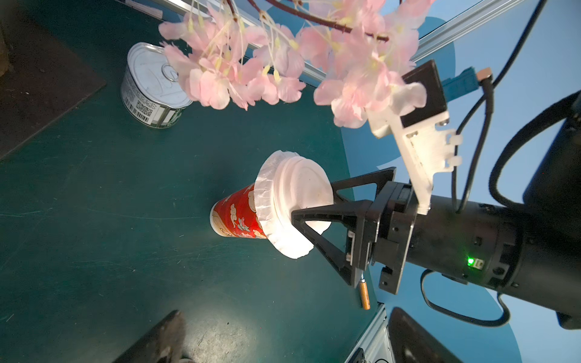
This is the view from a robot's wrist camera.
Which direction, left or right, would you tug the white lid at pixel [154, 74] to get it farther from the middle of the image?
left

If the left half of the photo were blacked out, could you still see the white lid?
no

